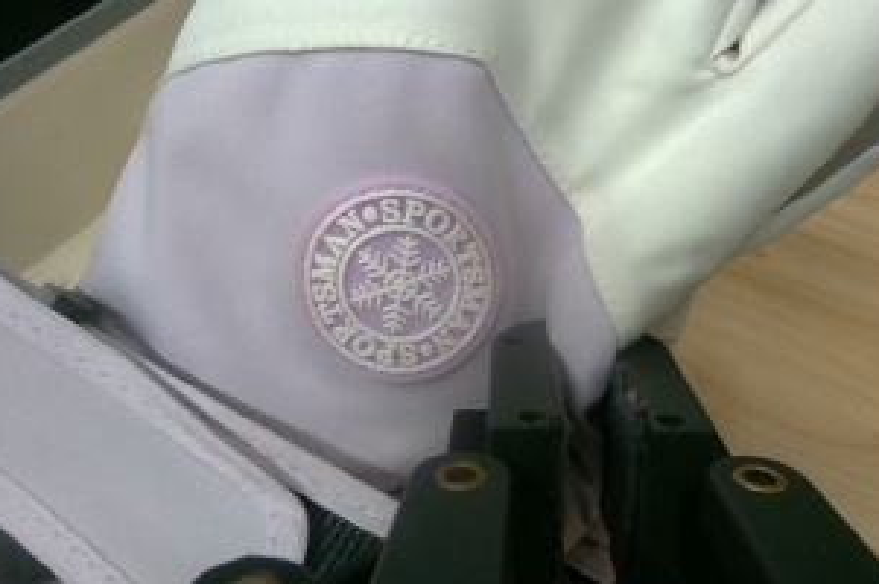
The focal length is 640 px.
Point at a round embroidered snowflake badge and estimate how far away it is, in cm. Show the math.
Location: (395, 267)
Edge pixels: (398, 188), (398, 378)
Size in the image = 378 − 188 = 190 px
Actual size ≈ 2.8 cm
Depth = focal length × actual size ÷ size in the image = 640 × 2.8 ÷ 190 = 9.4 cm
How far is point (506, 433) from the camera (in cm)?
7.7
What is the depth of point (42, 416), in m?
0.091
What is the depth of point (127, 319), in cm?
10.0
